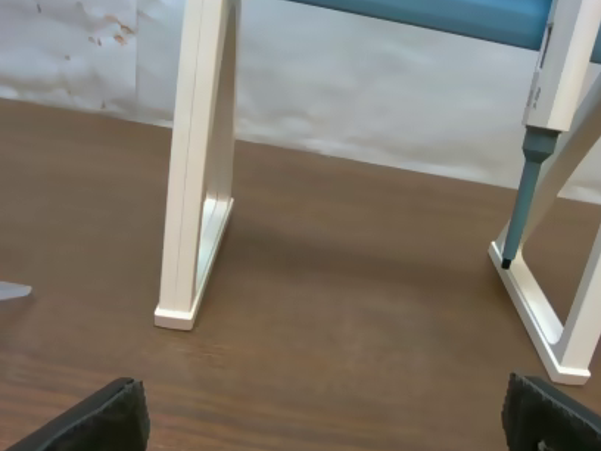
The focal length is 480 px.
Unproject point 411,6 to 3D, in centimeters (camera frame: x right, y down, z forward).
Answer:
(6.4, -12.5, 27.5)

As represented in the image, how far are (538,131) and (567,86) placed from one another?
0.028m

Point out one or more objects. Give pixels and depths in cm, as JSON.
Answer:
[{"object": "pipette", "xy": [547, 114], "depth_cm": 26.4}, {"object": "stand", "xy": [198, 159], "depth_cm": 30.0}]

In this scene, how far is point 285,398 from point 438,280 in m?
0.197

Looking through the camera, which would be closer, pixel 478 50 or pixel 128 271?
pixel 128 271

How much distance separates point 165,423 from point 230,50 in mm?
247

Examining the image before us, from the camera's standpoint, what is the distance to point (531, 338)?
0.381 meters

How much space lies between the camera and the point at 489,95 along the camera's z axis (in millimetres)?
587

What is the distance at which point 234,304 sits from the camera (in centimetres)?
36.7

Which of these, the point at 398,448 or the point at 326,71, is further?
the point at 326,71

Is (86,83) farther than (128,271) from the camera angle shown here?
Yes

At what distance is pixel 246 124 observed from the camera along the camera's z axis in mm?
620

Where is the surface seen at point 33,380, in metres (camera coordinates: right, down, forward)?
(-0.154, 0.090, 0.286)

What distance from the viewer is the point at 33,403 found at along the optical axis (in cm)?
27.4

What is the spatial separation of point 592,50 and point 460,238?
25.4cm

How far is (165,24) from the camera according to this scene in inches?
22.37

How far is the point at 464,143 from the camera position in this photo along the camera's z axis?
0.617 meters

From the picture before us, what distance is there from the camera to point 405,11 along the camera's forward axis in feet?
0.906
